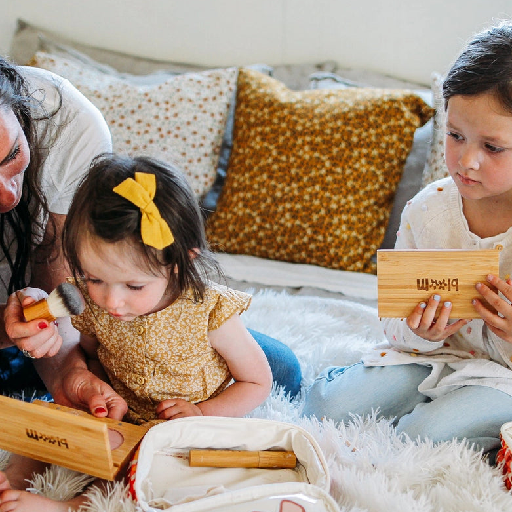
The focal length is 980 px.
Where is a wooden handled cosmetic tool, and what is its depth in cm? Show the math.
Pixel: (243, 459)
Edge pixels: (189, 457), (298, 459)
Size in the image = √((298 − 189)² + (459 − 457)²) = 109 px
True size ≈ 12.0 cm
Depth = focal length × true size / size in the image = 980 × 12.0 / 109 = 107.9 cm
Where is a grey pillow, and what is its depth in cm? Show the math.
Pixel: (152, 76)
Edge pixels: (13, 39), (305, 87)
Size in the image = √((305 − 13)² + (87 − 39)²) = 296 px
True size ≈ 58.1 cm
Depth = focal length × true size / size in the image = 980 × 58.1 / 296 = 192.4 cm
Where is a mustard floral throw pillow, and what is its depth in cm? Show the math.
Pixel: (314, 172)
Edge pixels: (216, 248), (409, 91)
Size in the image = √((409 − 216)² + (248 − 91)²) = 249 px
True size ≈ 41.0 cm
Depth = focal length × true size / size in the image = 980 × 41.0 / 249 = 161.4 cm
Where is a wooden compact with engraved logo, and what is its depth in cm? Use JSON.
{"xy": [61, 434], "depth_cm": 100.9}
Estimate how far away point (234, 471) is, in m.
1.081
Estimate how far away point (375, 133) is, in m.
1.587
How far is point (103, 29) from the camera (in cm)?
201.1
